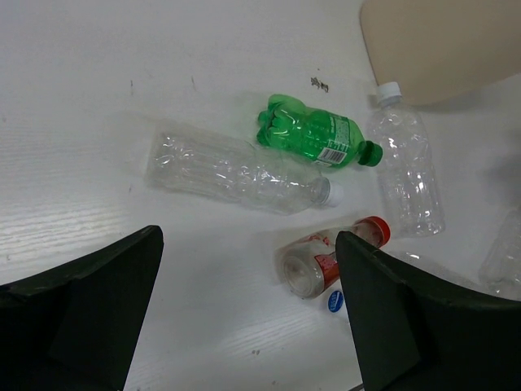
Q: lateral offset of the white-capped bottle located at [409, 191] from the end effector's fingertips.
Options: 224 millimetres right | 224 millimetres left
224 millimetres right
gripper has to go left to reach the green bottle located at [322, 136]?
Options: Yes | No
No
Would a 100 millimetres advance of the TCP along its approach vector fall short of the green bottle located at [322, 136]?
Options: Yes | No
Yes
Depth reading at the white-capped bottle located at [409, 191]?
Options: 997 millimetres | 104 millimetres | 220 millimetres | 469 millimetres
469 millimetres
